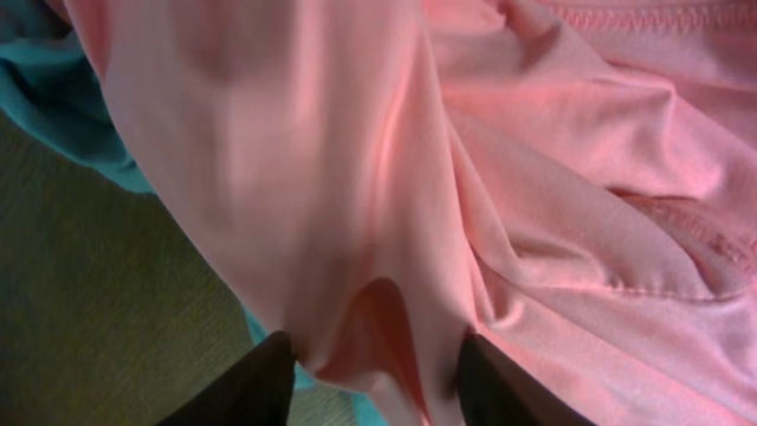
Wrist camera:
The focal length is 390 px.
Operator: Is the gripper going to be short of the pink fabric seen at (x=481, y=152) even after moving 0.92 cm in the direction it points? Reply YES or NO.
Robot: YES
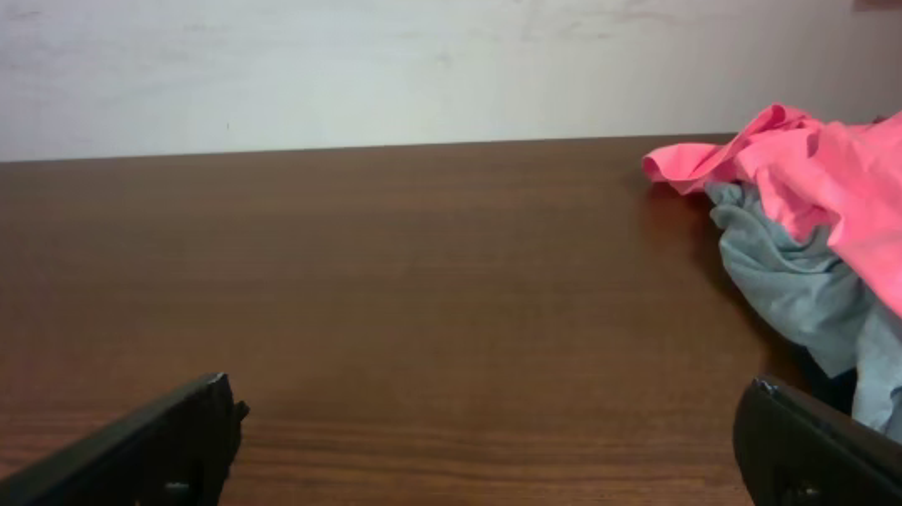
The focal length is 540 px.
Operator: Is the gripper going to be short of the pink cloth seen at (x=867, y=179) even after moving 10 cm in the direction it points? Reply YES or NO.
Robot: YES
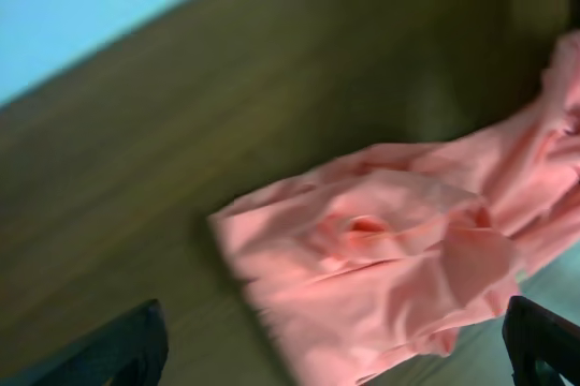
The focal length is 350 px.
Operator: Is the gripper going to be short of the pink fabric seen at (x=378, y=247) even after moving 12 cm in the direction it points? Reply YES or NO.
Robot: NO
